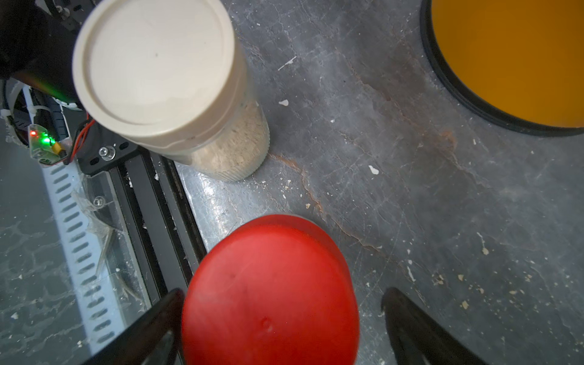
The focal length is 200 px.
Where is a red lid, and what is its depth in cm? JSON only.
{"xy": [270, 309], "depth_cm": 7.0}
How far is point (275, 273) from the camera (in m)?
0.07
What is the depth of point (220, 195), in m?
0.21
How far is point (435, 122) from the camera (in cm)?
21.2
